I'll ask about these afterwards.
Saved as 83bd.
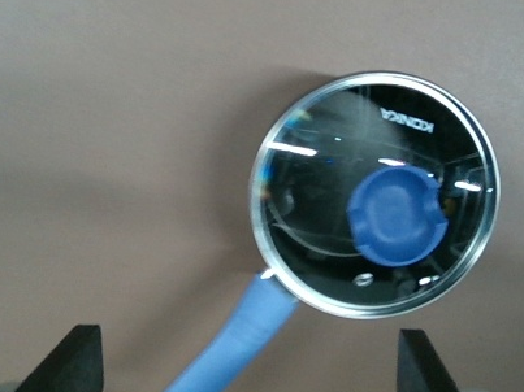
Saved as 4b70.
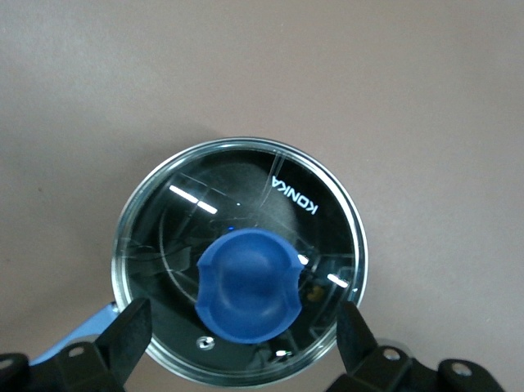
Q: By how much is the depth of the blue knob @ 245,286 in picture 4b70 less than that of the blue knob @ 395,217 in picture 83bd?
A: 5.0 inches
